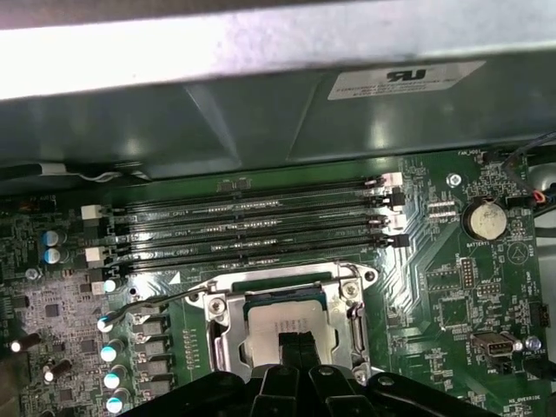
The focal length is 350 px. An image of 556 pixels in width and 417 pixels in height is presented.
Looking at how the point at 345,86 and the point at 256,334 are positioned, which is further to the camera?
the point at 256,334

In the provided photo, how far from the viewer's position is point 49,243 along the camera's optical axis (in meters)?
0.171

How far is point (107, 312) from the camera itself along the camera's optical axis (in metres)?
0.181

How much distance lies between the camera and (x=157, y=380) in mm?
176

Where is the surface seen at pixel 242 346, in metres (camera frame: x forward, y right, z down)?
(0.175, -0.017, 0.068)

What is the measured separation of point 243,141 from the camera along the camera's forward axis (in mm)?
121

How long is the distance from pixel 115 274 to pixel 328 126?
0.411 feet

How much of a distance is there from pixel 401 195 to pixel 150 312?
139 millimetres

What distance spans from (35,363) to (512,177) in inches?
10.49

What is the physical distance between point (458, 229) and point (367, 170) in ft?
0.197

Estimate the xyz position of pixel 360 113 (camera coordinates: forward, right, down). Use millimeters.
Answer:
(99, 24, -28)

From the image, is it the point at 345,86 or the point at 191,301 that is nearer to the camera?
the point at 345,86

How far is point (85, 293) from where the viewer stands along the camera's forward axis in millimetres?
180

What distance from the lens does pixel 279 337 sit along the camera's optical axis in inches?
6.37

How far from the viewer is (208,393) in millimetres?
95

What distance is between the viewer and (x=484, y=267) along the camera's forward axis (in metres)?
0.188

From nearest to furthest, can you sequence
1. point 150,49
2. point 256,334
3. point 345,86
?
point 150,49
point 345,86
point 256,334

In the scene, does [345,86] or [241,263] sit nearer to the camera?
[345,86]

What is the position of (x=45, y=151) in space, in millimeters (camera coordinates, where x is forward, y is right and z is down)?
(116, -79, -21)

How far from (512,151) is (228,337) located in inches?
7.14

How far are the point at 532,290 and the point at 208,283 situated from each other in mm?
178

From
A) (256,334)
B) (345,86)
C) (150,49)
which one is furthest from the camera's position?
(256,334)

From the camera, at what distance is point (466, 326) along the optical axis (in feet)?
0.617
